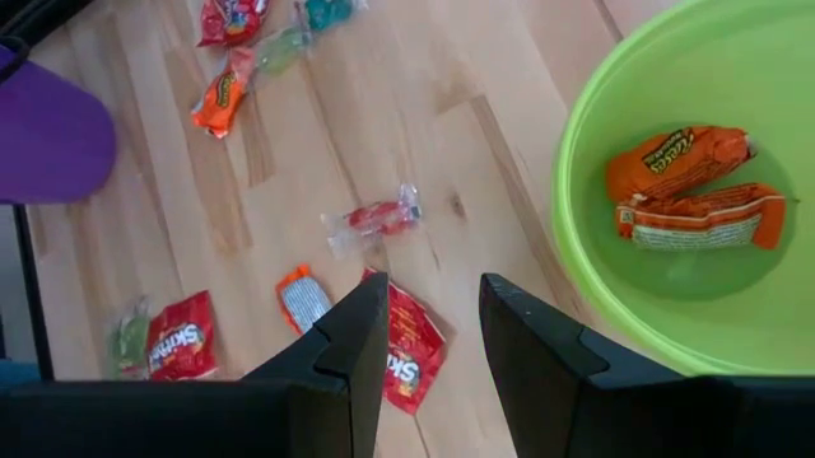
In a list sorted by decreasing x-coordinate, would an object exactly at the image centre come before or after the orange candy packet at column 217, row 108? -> before
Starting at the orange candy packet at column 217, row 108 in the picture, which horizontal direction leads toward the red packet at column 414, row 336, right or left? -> right
